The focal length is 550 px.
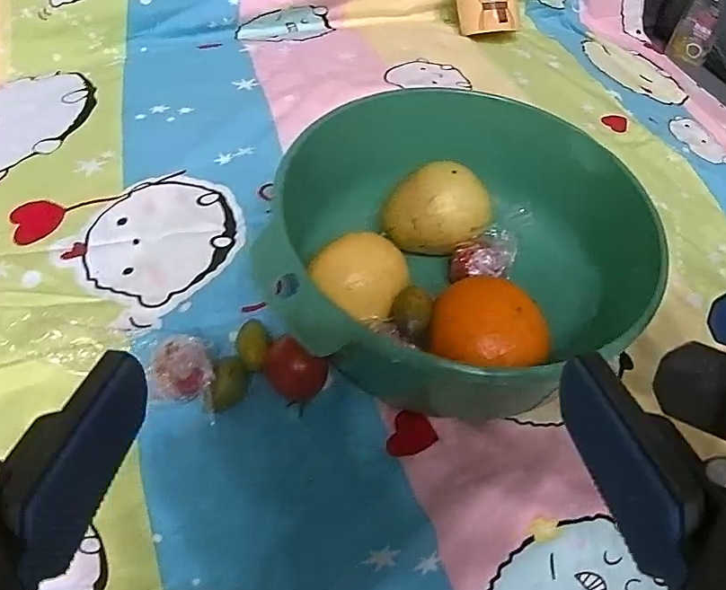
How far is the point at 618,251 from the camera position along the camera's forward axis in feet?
0.99

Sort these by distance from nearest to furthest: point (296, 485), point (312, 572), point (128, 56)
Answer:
point (312, 572) → point (296, 485) → point (128, 56)

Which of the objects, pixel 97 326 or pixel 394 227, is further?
pixel 394 227

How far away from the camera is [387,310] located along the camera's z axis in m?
0.27

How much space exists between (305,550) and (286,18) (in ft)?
1.66

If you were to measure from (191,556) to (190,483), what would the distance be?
3.6 centimetres

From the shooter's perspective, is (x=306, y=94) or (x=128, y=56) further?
(x=128, y=56)

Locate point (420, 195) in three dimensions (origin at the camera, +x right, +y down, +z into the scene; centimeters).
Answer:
(3.3, -5.7, 30.9)

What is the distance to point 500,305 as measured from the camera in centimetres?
25.8

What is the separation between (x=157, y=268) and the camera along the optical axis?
0.31 metres

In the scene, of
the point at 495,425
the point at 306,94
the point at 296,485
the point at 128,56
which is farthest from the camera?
the point at 128,56

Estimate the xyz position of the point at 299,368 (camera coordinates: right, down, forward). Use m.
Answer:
(-0.029, 0.035, 0.257)

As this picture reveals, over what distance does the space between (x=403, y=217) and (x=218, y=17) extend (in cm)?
34.8

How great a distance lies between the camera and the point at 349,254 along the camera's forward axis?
0.27m

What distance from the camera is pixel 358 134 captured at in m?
0.32

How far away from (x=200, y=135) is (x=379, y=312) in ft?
0.72

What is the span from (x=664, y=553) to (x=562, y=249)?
0.30 m

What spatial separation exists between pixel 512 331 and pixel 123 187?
269 mm

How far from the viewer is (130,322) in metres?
0.29

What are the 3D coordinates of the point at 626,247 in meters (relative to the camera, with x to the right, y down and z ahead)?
(0.153, -0.023, 0.293)

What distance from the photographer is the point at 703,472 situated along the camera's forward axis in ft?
0.24

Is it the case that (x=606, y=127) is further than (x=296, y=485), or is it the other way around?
(x=606, y=127)

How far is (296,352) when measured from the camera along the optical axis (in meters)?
0.26
